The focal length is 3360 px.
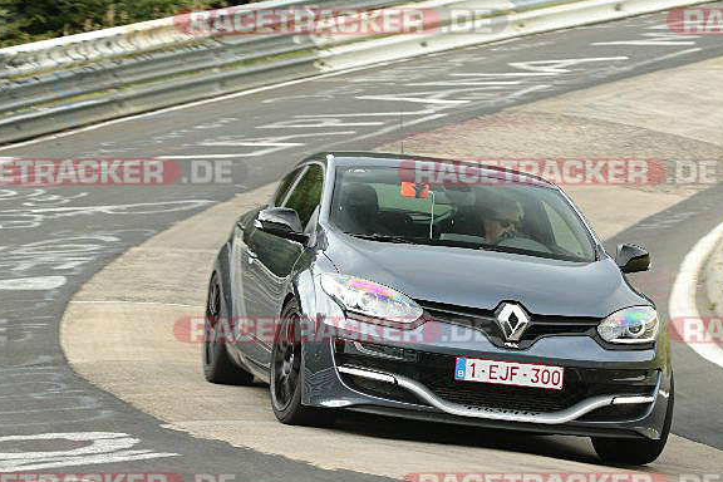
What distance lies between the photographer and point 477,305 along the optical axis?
1635 cm

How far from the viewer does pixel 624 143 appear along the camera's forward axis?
38.6 metres

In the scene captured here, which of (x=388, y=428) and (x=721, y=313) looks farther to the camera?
(x=721, y=313)

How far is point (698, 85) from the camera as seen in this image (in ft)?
144

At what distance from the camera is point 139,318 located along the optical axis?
24.8 meters

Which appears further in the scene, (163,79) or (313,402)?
(163,79)

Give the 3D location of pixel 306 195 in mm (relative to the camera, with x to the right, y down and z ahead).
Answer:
(-328, -275, 20199)

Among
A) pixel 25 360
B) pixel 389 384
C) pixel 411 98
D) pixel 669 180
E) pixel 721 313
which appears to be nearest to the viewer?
pixel 389 384

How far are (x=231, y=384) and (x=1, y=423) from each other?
4.47 meters

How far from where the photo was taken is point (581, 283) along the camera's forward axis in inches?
685

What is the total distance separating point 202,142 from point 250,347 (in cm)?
2006

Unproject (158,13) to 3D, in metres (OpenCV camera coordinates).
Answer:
(-3.33, -3.75, 55.22)

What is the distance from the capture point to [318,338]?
653 inches

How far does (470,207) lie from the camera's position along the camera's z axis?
62.9 ft

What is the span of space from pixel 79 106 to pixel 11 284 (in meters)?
14.8

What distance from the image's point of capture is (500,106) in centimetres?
4234

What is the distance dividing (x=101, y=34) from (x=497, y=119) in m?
5.17

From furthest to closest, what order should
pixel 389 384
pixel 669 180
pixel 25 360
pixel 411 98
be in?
pixel 411 98 → pixel 669 180 → pixel 25 360 → pixel 389 384

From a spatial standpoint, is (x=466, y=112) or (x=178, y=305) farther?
(x=466, y=112)

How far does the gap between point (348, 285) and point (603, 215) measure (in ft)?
55.4

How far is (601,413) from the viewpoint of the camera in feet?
54.5

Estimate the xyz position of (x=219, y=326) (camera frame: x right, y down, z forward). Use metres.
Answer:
(-0.89, 0.54, 21.00)

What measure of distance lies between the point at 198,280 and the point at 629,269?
9774 millimetres
